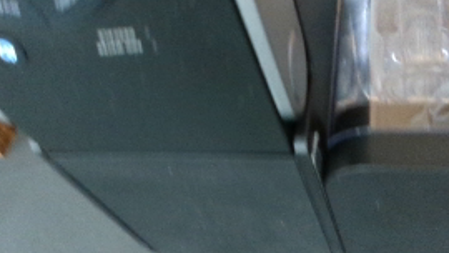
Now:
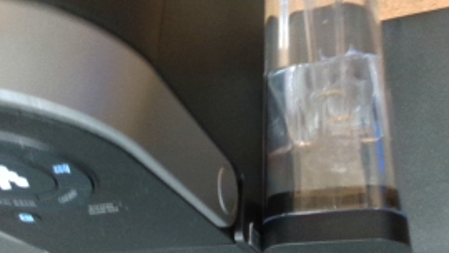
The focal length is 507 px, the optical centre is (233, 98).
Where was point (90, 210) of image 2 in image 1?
[100, 44]
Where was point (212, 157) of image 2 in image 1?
[287, 2]
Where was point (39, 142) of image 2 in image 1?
out of view
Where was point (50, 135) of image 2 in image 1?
out of view
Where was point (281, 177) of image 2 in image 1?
[362, 88]
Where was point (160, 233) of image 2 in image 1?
[192, 117]
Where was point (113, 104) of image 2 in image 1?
out of view
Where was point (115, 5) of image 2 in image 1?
out of view
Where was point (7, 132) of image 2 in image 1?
out of view
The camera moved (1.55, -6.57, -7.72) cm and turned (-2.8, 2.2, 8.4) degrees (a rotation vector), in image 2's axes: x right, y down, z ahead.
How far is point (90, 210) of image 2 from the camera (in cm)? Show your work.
Same point in image 1: (100, 44)
Lens distortion: small
Without the rotation = (100, 44) rotated by (2.8, -2.2, -8.4) degrees = (70, 40)
Parallax in y = 40 - 210 = -170 px
Pixels from centre = 40 - 98 = -58 px
Depth = (focal length * move down - pixels from centre * move ahead) / parallax = (507 * (-6.57) - (-58) * (-7.72)) / (-170) = (-3330.99 - 447.76) / (-170) = -3778.75 / (-170) = 22.2 cm
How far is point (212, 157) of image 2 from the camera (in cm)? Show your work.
Same point in image 1: (287, 2)
Lens distortion: small
Without the rotation = (287, 2) rotated by (2.8, -2.2, -8.4) degrees = (251, -29)
Parallax in y = -29 - 157 = -186 px
Pixels from centre = -29 - 98 = -127 px
Depth = (focal length * move down - pixels from centre * move ahead) / parallax = (507 * (-6.57) - (-127) * (-7.72)) / (-186) = (-3330.99 - 980.44) / (-186) = -4311.43 / (-186) = 23.2 cm
